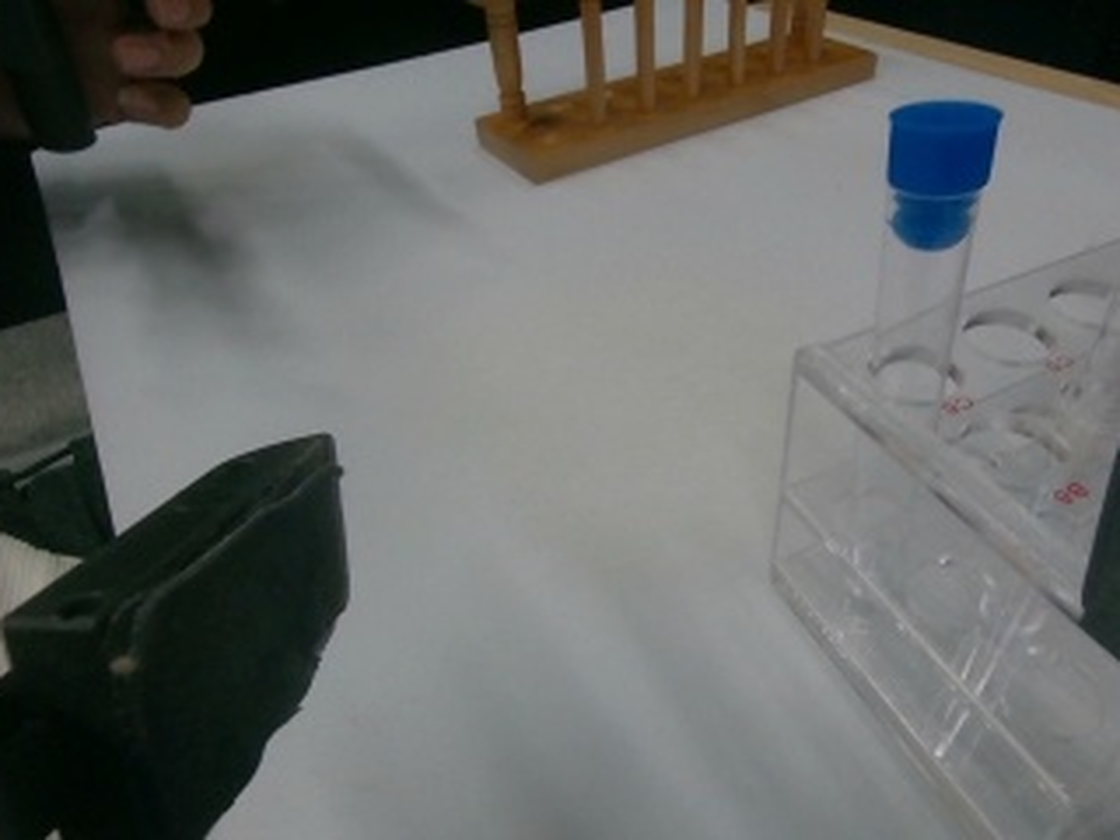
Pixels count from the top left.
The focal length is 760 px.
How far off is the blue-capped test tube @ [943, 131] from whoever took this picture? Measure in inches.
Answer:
Approx. 4.3 inches
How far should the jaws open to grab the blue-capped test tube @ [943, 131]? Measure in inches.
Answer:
Approx. 0.6 inches
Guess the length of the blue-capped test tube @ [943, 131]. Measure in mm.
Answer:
Approx. 53 millimeters
